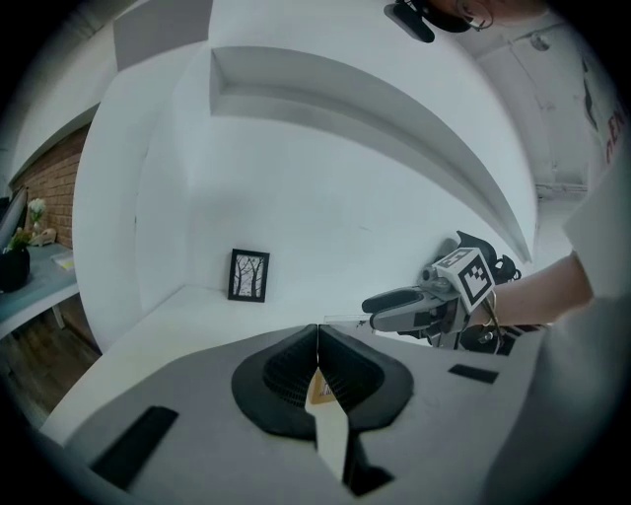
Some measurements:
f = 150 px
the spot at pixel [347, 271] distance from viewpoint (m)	0.51
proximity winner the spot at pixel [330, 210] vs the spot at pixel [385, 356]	spot at pixel [385, 356]
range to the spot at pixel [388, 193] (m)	0.49
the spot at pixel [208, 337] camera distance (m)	0.31
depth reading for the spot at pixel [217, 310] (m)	0.34
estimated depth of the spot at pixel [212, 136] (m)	0.34
